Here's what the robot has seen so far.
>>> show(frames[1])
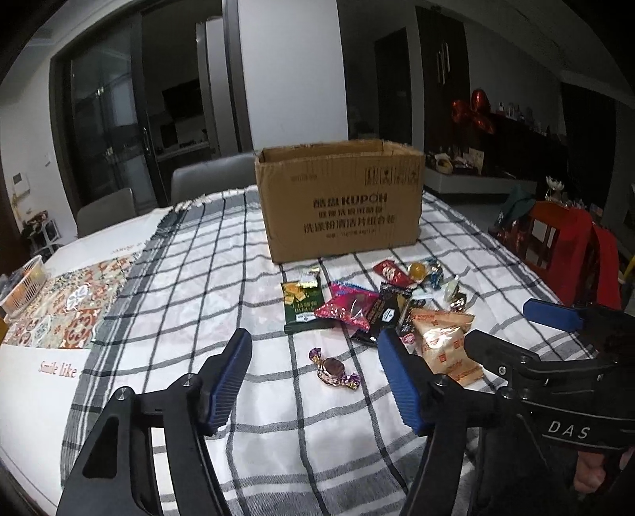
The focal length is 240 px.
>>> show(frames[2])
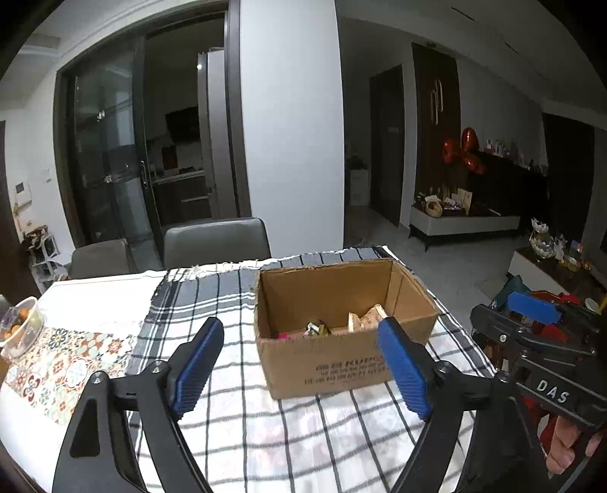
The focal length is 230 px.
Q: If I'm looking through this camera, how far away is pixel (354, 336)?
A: 25 centimetres
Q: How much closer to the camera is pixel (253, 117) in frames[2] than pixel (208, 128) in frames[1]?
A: 24 centimetres
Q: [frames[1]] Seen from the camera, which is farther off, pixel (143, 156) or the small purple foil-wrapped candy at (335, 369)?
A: pixel (143, 156)
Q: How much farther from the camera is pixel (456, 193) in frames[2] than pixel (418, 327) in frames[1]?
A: 198 centimetres
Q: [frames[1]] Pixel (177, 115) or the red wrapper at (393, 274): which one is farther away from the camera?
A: pixel (177, 115)
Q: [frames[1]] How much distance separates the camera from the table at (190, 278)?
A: 36 centimetres
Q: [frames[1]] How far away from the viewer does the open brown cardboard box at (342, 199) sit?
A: 31 centimetres
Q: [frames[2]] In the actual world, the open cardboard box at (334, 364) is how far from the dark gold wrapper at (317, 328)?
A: 14 centimetres
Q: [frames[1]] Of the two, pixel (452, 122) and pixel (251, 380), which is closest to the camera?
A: pixel (251, 380)
